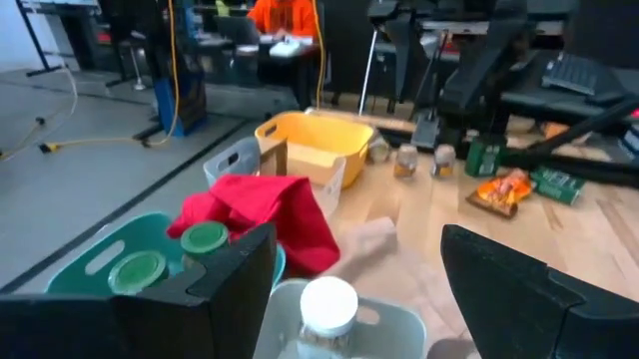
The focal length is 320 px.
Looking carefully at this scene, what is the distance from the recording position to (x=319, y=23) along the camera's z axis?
2832 millimetres

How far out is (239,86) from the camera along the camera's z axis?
3.984m

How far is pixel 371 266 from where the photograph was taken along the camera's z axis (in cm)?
43.5

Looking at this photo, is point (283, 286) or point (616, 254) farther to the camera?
point (616, 254)

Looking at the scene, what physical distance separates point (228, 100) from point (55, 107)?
188.9 centimetres

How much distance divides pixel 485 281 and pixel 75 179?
2919mm

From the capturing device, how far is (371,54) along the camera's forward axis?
115.7 cm

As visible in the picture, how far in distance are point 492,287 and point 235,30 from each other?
271.5 centimetres

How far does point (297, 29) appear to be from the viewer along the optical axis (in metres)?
2.919

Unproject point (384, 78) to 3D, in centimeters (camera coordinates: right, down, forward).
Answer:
(23.8, -40.0, 123.3)

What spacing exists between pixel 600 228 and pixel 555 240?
0.099m

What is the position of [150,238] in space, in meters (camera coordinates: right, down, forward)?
(-0.215, 0.070, 0.402)

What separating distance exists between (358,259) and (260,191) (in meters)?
0.156

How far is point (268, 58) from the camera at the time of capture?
88.00 inches

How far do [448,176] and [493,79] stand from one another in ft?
1.319

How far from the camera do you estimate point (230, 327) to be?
0.069 m

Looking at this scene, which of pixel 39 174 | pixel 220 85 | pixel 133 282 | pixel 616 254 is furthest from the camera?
pixel 220 85

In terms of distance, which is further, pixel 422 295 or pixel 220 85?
pixel 220 85

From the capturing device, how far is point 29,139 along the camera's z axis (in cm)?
289.1

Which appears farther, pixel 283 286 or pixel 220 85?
pixel 220 85

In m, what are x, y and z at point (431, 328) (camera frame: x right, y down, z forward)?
(0.122, 0.162, 0.357)

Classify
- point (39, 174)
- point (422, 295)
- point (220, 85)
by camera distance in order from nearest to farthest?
point (422, 295) → point (39, 174) → point (220, 85)

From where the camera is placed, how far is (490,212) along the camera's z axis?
564mm
